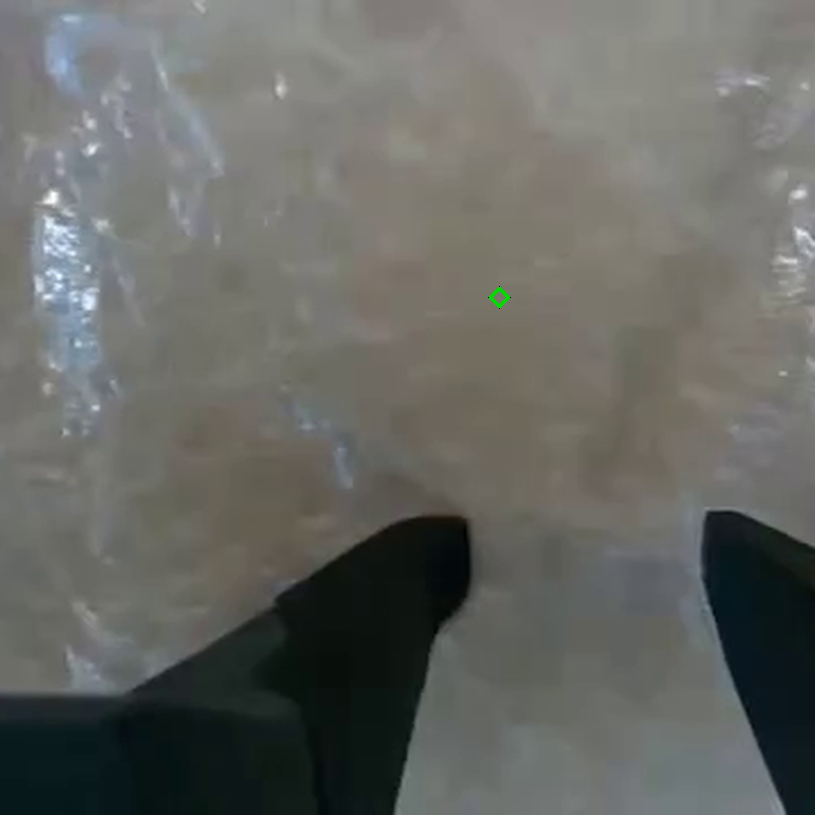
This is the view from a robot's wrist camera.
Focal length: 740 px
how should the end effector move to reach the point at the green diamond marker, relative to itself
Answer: left by 1.1 centimetres, up by 3.5 centimetres, forward by 0.7 centimetres
